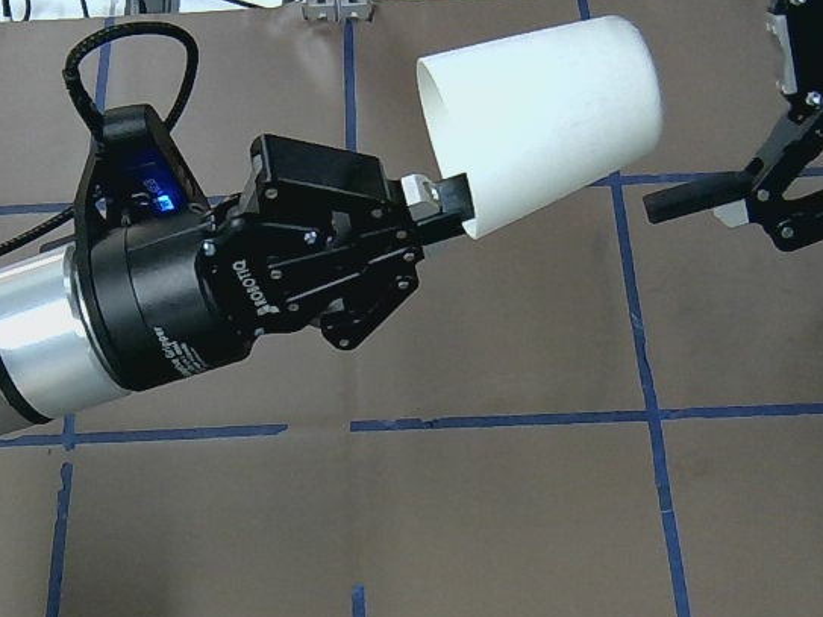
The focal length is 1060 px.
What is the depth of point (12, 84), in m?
1.056
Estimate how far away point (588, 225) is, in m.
0.950
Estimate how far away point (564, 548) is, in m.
0.833
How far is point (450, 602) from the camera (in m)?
0.816
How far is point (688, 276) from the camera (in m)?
0.926
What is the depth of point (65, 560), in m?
0.846
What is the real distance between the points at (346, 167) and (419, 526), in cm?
43.7
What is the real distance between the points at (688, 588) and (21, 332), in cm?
55.9
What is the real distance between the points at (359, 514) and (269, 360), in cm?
16.1
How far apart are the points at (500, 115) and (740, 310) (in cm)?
57.8
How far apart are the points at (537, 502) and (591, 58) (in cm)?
48.3
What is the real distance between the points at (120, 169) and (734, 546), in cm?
56.6
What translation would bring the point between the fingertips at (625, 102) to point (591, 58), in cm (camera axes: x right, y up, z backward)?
-1.8, 1.0, 2.0
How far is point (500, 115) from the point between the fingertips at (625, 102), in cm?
6.0
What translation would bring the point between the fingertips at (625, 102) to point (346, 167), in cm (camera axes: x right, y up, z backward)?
-11.3, -2.1, -2.1
